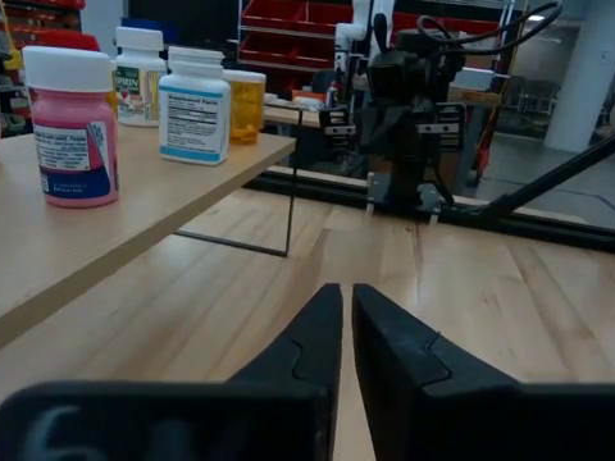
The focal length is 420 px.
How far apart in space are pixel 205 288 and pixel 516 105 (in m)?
4.971

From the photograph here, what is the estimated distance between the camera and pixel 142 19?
431.8 centimetres

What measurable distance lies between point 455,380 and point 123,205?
0.215 m

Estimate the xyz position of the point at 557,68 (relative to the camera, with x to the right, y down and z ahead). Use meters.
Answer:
(2.663, -1.722, 4.331)

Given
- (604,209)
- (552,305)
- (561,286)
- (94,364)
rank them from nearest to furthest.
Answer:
1. (94,364)
2. (552,305)
3. (561,286)
4. (604,209)

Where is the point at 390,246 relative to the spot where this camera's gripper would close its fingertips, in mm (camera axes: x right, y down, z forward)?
(104, 2, 472)

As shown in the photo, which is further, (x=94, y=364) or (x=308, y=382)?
(x=94, y=364)

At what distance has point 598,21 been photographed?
4.104 metres

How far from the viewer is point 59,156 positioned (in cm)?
21.2

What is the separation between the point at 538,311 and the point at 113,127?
0.458 meters

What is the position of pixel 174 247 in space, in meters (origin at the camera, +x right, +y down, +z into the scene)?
(-0.162, 0.021, 0.511)

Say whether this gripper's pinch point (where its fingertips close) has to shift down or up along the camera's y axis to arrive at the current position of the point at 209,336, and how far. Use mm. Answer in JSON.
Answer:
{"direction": "down", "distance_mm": 72}

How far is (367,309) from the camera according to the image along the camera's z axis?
0.290 ft

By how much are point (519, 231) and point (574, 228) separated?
0.339 ft

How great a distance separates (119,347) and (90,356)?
2.2 centimetres

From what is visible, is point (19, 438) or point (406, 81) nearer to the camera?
point (19, 438)

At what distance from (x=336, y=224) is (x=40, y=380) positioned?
16.99 inches

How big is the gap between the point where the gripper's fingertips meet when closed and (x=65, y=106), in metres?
0.179

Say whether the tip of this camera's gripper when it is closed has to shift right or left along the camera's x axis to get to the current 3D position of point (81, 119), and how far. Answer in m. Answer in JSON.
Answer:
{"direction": "left", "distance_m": 0.124}

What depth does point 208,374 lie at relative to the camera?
0.319 meters

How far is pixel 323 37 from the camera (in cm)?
394.7

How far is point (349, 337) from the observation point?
1.245 ft

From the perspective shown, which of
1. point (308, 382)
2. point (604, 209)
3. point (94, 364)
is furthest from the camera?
point (604, 209)

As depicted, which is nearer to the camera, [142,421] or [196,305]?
[142,421]

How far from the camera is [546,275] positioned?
0.547 m

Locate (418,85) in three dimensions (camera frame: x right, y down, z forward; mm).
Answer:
(137, -179, 509)

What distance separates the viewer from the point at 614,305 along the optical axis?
1.609ft
